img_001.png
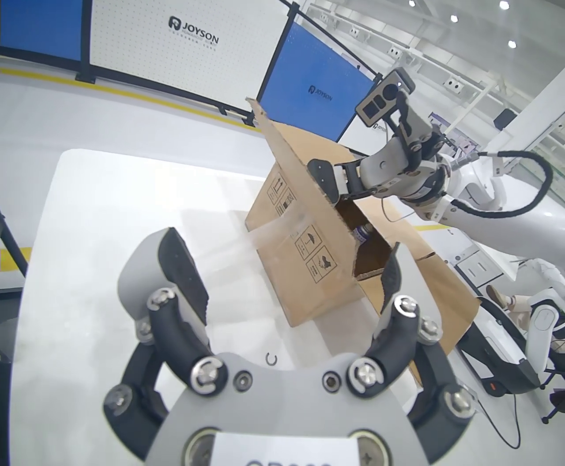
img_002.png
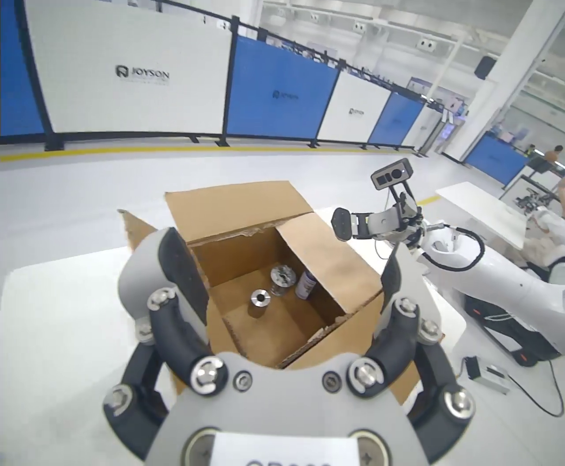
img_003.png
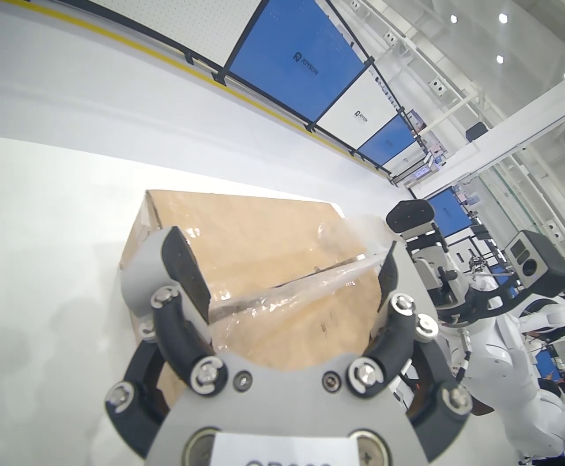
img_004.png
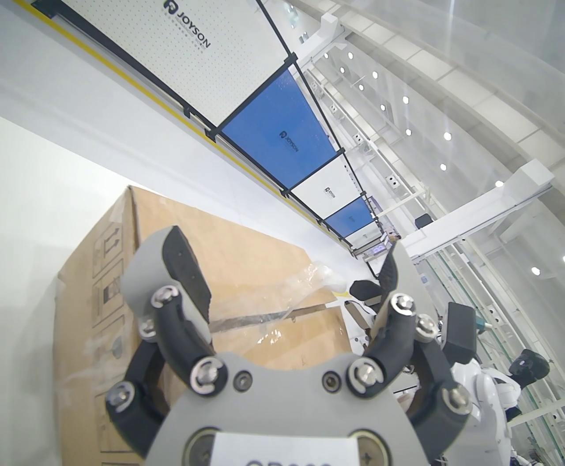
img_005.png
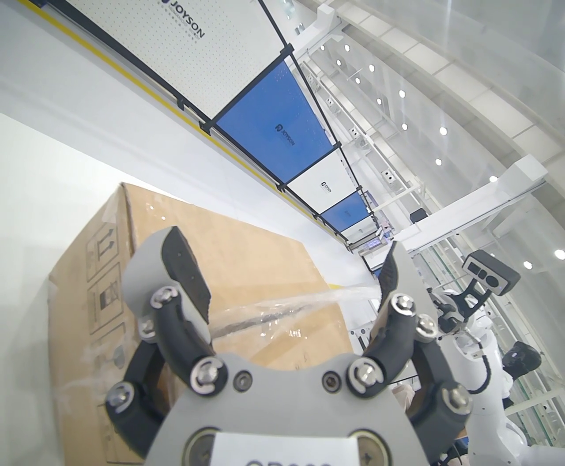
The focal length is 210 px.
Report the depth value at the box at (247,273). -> The distance between the lens and the box at (247,273) is 0.21 m.
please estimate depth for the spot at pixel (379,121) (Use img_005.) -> The spot at pixel (379,121) lies at roughly 6.49 m from the camera.
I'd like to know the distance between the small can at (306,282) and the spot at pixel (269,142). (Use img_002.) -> The distance separating the small can at (306,282) and the spot at pixel (269,142) is roughly 2.84 m.
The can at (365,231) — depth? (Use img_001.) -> The photo places the can at (365,231) at a depth of 0.48 m.
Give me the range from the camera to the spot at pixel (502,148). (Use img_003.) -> From where the picture was taken, the spot at pixel (502,148) is about 3.92 m away.
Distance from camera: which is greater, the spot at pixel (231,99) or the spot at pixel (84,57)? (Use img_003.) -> Comparing how far the spot at pixel (231,99) and the spot at pixel (84,57) are from the camera, the farther is the spot at pixel (231,99).
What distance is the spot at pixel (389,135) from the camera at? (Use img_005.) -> The photo places the spot at pixel (389,135) at a depth of 6.40 m.
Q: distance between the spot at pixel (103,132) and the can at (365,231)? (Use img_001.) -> The distance from the spot at pixel (103,132) to the can at (365,231) is 1.75 m.
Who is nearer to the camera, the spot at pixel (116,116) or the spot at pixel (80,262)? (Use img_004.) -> Of the spot at pixel (80,262) and the spot at pixel (116,116), the one nearer the lens is the spot at pixel (80,262).
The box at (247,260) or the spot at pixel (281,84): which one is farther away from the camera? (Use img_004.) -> Out of the box at (247,260) and the spot at pixel (281,84), the one further from the camera is the spot at pixel (281,84).
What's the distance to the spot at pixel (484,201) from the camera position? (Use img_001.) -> The z-distance from the camera to the spot at pixel (484,201) is 0.28 m.
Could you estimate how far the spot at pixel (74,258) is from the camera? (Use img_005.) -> Looking through the camera, the spot at pixel (74,258) is about 0.17 m away.
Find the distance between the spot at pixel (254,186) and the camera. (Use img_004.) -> The range from the camera to the spot at pixel (254,186) is 2.58 m.
